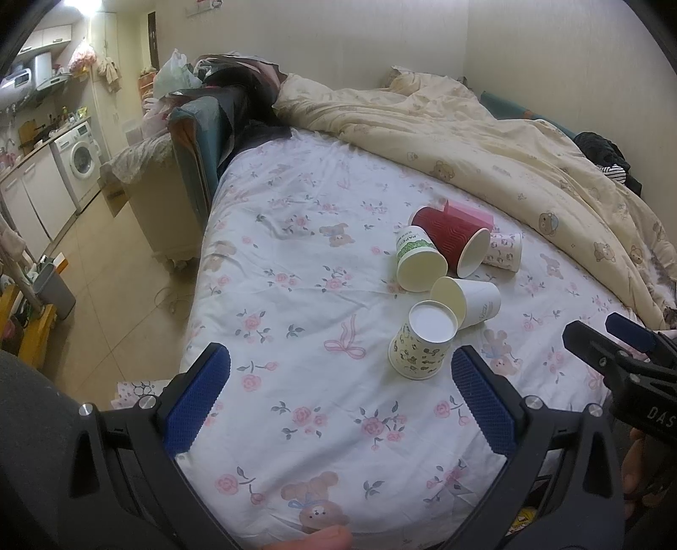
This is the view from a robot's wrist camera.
Which is farther out, the cream patterned cup @ (421,347) or the floral bed sheet @ (296,295)?

The floral bed sheet.

The green-print cup @ (419,257) vs point (265,218): is the first one nearer the camera? Write 1 for yes and 0 for no.

1

Need the closer of the pink-print cup @ (504,251) and the white cup @ (470,300) to the camera.

The white cup, I think.

what is distance between the cream patterned cup @ (421,347) and the floral bed sheet @ (296,295)
(in millimeters) No need to be exact.

That's roughly 178 millimetres.

Can you tell how far the red cup @ (455,240) is from the camera (millimeters)? No need to be exact.

Around 353 millimetres.

